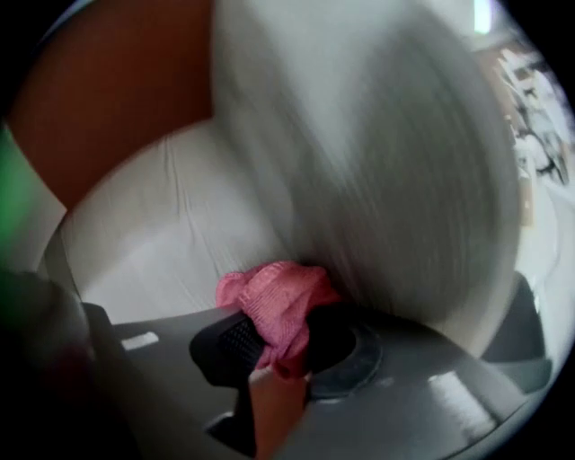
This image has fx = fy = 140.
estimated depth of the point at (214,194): 11.0 centimeters.
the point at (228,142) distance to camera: 11.0 centimeters.
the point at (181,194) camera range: 10.0 centimeters.
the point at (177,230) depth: 9.8 centimeters.
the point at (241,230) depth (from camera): 11.8 centimeters.
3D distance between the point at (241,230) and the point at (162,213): 7.3 centimeters.
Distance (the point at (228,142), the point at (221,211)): 6.7 centimeters.
